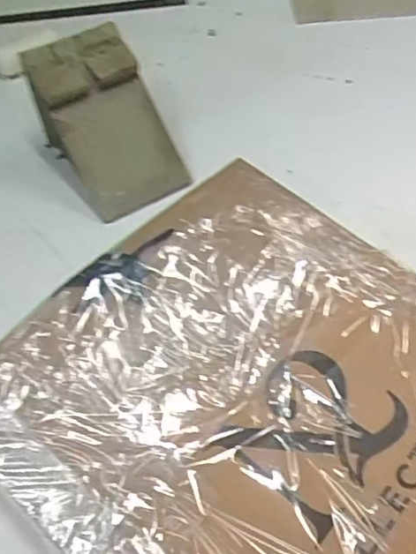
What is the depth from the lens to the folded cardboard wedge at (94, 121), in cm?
61.0
